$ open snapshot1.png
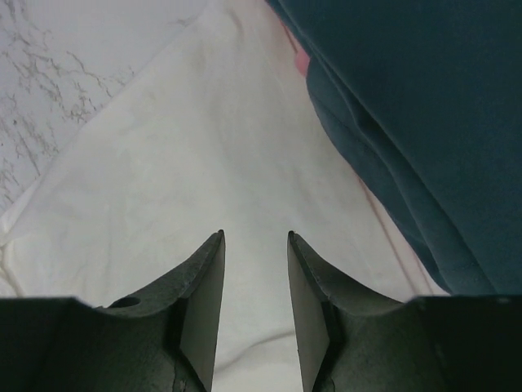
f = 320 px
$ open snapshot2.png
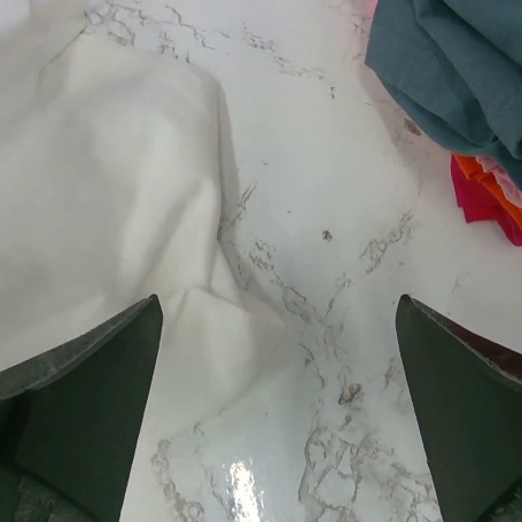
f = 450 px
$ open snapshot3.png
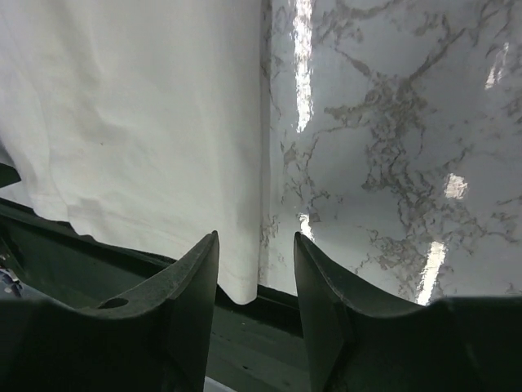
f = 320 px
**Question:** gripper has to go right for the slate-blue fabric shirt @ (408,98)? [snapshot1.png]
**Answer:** Yes

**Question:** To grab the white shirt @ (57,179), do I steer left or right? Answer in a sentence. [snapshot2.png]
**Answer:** I'd say left.

